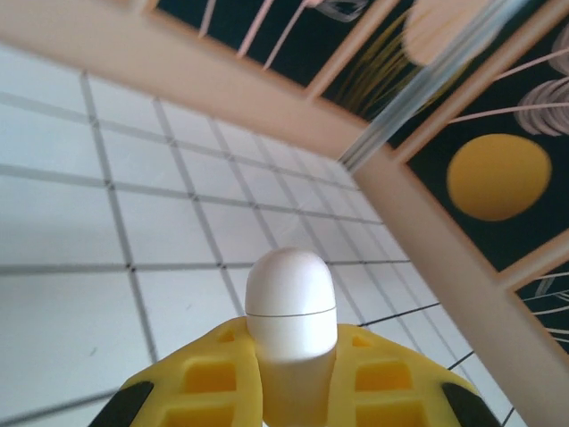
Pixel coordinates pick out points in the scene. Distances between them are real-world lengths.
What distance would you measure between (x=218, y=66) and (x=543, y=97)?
0.60 m

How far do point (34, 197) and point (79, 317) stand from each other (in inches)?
4.54

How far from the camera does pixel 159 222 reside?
365mm

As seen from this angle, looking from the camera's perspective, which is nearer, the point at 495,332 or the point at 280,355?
the point at 280,355

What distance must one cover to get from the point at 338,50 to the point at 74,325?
1.926 ft

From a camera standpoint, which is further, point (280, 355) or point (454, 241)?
point (454, 241)

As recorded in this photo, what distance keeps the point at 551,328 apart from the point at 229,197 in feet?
2.02

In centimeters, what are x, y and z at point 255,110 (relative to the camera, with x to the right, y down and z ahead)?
(-5.3, -19.1, 65.4)

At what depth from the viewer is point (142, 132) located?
450 millimetres

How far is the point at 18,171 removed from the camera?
0.988 feet

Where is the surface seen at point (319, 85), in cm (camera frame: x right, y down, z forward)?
(6.7, -24.6, 67.8)

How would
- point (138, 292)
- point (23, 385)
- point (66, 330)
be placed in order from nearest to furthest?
point (23, 385)
point (66, 330)
point (138, 292)

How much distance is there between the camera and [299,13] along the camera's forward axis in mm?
539

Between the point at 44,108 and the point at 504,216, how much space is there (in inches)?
30.18

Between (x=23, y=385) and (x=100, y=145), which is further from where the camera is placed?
(x=100, y=145)

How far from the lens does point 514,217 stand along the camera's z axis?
680 mm

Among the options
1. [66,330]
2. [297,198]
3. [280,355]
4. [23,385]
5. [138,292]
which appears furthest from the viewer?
[297,198]

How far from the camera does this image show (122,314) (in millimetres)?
276

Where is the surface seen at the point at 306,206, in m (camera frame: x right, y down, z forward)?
(0.038, -0.011, 0.605)

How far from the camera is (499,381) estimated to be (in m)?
0.67

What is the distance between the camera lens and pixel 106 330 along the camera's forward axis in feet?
0.85

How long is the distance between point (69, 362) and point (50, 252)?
0.09 metres

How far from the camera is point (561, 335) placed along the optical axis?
61.7 cm
